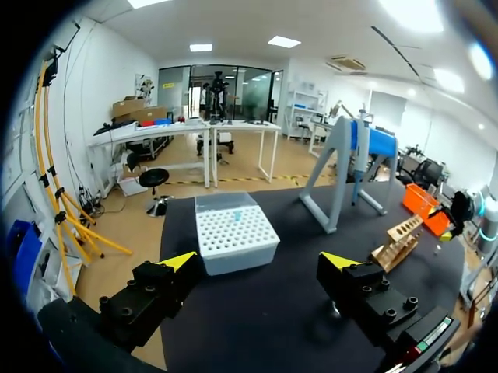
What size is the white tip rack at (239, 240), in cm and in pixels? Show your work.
Actual span ≈ 12.9 cm
Edge pixels: (199, 244), (276, 233)
Apparent span = sqrt((276 - 199)^2 + (244 - 233)^2) = 78 px
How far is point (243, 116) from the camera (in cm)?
540.7
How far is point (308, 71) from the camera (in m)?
3.748
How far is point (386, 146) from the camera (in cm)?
36.8
